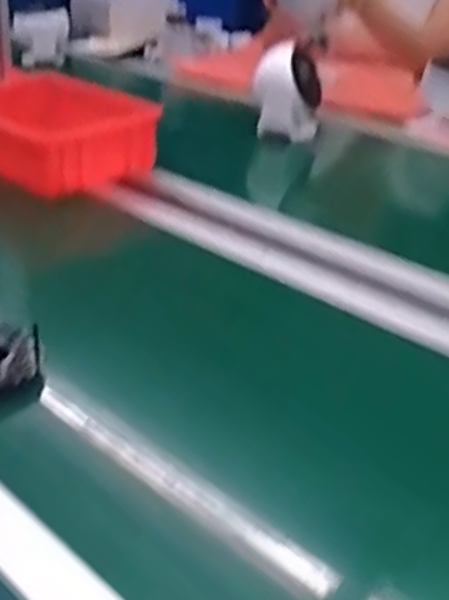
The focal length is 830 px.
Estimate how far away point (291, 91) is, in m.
1.265
